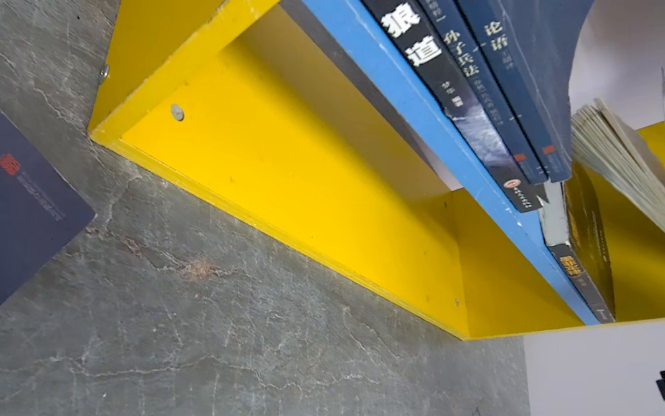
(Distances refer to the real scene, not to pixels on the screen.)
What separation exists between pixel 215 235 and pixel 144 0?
5.05 inches

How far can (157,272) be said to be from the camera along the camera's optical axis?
217 mm

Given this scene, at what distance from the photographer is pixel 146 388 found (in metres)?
0.192

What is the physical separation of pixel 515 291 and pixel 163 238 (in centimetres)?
45.6

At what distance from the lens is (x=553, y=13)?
0.255 m

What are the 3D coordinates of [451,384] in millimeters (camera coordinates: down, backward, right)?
(193, -504, 133)

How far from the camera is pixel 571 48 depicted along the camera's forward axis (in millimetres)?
283

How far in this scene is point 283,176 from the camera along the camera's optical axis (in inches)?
12.60

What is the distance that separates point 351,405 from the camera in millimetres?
332

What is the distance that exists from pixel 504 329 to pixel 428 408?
0.155 meters

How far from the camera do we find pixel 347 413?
0.325 meters

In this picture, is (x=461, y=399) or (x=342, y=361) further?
(x=461, y=399)

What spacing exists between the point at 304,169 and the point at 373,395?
0.623 feet

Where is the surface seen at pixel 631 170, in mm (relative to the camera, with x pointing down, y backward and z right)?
(-21, -341, 204)

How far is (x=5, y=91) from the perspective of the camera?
0.178m

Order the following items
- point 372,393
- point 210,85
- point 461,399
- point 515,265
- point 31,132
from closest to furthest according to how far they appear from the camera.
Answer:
point 31,132 < point 210,85 < point 372,393 < point 461,399 < point 515,265

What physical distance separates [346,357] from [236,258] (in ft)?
0.440

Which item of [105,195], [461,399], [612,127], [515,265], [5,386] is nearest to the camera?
[5,386]

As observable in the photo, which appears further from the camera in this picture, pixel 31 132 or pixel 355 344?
pixel 355 344

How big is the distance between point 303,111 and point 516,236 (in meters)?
0.186

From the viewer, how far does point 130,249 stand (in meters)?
0.208

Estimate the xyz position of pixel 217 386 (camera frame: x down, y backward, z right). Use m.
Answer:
(0.097, -0.228, -0.067)
